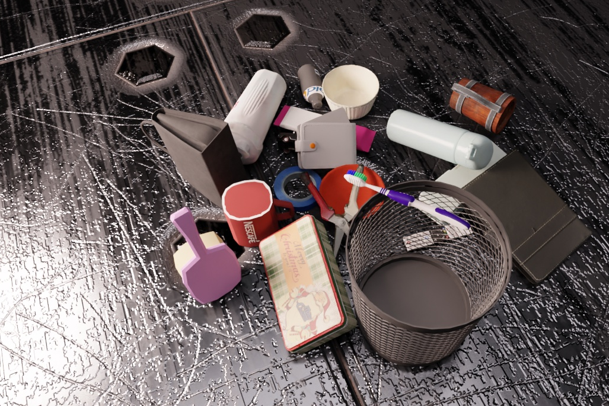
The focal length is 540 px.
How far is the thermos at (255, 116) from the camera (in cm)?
107.6
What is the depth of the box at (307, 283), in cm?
88.5
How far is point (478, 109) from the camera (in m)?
1.046
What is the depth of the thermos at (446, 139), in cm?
102.4
